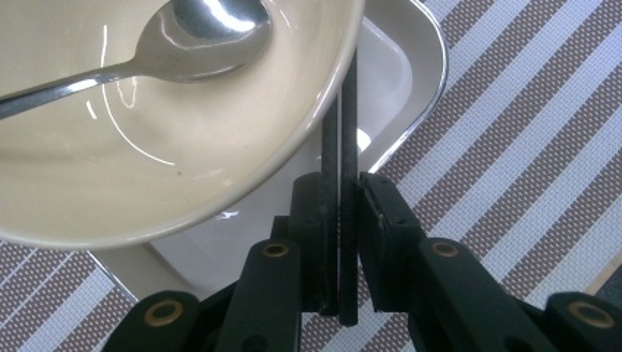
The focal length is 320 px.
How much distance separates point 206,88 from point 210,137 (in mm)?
19

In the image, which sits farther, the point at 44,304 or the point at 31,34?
the point at 44,304

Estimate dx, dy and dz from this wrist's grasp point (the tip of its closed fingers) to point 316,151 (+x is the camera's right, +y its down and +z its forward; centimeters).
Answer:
(-0.7, -1.6, 1.6)

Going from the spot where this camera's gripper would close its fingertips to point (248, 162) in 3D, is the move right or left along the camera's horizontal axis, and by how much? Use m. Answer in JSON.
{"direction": "left", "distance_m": 0.032}

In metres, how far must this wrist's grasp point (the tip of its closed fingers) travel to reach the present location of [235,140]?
0.04

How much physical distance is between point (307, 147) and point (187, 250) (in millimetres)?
66

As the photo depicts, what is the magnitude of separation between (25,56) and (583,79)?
0.699 ft

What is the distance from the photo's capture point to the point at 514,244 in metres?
0.13

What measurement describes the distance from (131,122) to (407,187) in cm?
11.4

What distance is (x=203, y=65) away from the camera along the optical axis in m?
0.11

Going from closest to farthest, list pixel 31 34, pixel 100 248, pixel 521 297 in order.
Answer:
pixel 100 248
pixel 31 34
pixel 521 297

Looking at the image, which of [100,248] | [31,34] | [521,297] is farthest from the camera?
[521,297]

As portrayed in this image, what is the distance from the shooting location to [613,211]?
0.13m

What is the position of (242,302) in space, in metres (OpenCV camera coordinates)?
(-0.012, 0.022, 0.054)

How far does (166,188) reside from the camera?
0.361 ft

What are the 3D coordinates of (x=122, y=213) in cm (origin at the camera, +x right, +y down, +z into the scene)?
(-5.1, 1.0, 8.5)

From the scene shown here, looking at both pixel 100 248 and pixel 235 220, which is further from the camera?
pixel 235 220

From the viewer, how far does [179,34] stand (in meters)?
0.11

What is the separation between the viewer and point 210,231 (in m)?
0.13

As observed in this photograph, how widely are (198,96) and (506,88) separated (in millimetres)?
129

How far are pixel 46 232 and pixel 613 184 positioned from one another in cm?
19.4

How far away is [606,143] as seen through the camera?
0.437 ft

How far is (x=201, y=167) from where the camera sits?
0.400ft

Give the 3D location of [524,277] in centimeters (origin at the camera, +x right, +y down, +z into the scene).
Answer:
(8.7, 4.2, 12.9)

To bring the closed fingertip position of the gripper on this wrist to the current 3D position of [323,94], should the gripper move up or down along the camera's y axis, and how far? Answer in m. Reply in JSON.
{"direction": "up", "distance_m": 0.023}

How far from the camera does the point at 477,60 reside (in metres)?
0.14
